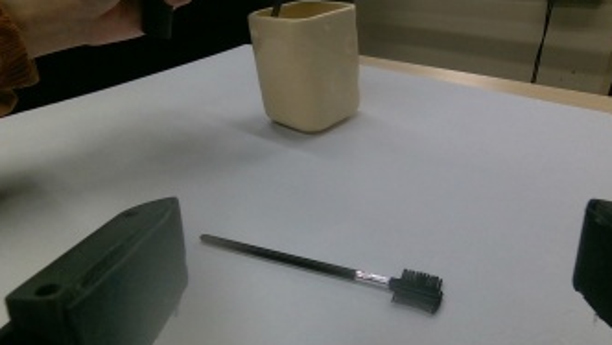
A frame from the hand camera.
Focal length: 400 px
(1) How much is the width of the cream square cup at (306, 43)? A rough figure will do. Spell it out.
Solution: ten centimetres
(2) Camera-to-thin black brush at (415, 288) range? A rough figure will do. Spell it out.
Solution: twenty-two centimetres
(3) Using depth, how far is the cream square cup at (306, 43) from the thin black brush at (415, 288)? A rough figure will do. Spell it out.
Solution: twenty-three centimetres
